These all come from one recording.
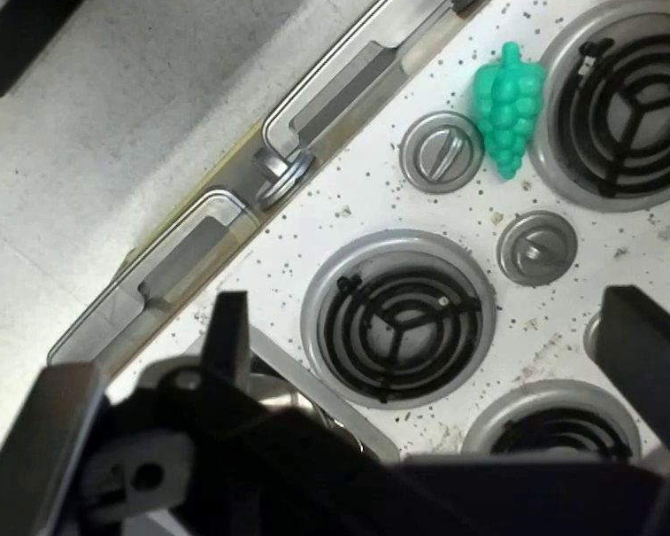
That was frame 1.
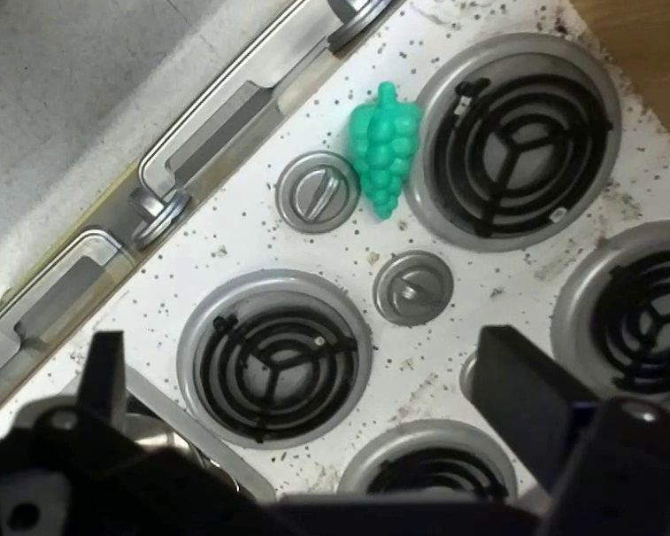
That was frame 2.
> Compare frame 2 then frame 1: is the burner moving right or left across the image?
Right
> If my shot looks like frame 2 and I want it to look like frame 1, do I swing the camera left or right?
Left
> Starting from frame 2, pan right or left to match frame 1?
Left
